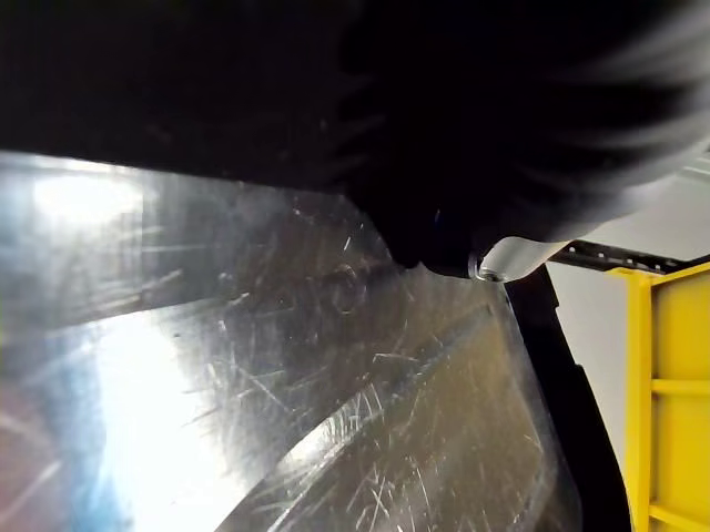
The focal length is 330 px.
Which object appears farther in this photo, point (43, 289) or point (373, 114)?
point (373, 114)

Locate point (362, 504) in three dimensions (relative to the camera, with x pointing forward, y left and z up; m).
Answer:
(0.095, 0.000, -0.064)

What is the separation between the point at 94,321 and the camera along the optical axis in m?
0.063

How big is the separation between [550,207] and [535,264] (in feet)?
0.074

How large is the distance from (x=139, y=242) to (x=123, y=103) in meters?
0.027

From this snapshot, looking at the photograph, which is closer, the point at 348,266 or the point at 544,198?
the point at 544,198

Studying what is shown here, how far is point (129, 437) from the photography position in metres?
0.064

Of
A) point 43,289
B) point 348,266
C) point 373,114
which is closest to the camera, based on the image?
point 43,289

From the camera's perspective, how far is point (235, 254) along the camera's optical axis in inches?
3.25

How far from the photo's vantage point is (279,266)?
0.296ft

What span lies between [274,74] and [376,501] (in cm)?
11.3

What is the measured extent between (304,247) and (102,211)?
46 mm

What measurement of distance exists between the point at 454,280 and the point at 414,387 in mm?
53

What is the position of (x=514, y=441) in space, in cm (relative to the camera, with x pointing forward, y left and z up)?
(16.4, -7.3, -8.0)

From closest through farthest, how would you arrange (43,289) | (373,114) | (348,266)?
(43,289) → (373,114) → (348,266)

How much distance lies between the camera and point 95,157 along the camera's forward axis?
6.9 centimetres

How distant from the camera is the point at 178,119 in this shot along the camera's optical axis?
0.071 metres

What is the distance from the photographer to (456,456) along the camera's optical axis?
0.131m

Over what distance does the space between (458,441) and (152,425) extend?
0.111 metres

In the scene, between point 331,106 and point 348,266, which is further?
point 348,266

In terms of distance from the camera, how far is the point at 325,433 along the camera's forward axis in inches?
3.62

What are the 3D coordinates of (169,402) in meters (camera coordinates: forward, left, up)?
(0.069, 0.040, -0.026)

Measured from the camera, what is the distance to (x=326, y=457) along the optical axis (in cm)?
9.1
